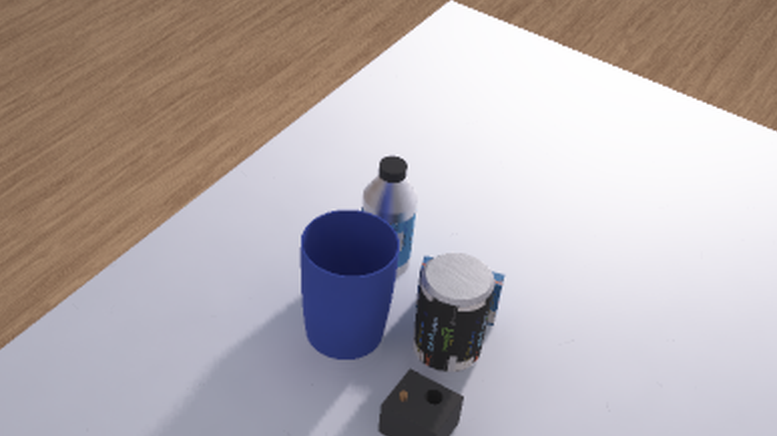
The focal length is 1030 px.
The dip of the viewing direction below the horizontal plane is 42°.
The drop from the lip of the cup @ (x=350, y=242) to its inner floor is 125 mm.
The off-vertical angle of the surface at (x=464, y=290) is 88°.
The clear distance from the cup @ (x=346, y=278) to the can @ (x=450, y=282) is 25 mm.
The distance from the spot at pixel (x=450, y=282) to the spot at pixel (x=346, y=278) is 107 mm.
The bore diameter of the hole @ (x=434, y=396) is 18 mm.
